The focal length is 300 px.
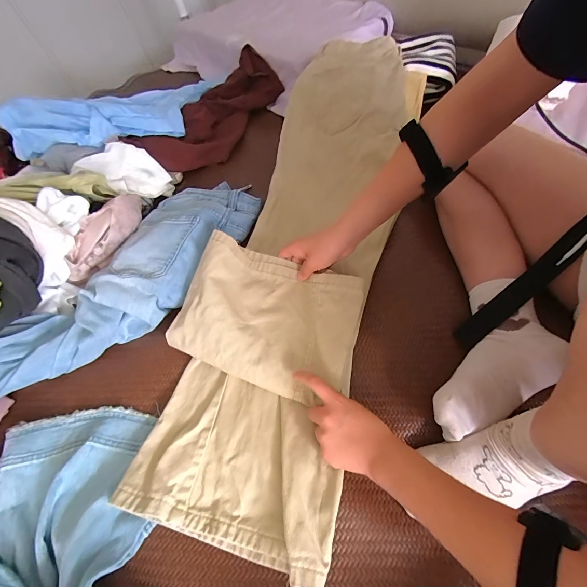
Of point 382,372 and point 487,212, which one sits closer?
point 382,372

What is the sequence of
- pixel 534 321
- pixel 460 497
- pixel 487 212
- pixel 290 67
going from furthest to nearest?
pixel 290 67 > pixel 487 212 > pixel 534 321 > pixel 460 497

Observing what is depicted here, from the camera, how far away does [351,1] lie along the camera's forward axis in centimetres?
89.8

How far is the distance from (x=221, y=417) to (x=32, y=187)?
56.1 centimetres

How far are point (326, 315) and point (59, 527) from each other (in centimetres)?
39.8

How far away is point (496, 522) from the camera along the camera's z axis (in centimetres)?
21.7

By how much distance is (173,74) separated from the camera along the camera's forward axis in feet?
3.60

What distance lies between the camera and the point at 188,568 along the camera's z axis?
0.31 meters

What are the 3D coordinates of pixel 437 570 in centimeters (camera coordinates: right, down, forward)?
(15.4, 29.5, 28.8)

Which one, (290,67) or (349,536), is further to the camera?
(290,67)

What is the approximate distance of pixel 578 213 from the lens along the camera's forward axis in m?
0.41

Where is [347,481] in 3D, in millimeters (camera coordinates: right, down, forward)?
(67, 229, 341)

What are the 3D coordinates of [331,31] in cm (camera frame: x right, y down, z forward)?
(11.9, -76.6, 91.2)

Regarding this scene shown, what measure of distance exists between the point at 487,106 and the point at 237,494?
500 millimetres

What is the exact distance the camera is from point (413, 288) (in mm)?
472

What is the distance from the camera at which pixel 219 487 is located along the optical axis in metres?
0.36

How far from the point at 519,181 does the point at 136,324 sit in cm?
64.6

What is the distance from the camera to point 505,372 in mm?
358

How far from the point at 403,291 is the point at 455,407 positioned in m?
0.20

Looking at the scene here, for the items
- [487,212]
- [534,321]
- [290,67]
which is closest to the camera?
[534,321]

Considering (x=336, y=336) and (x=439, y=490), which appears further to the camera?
(x=336, y=336)

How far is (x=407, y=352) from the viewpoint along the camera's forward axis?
0.43m

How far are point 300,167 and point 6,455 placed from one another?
634 mm
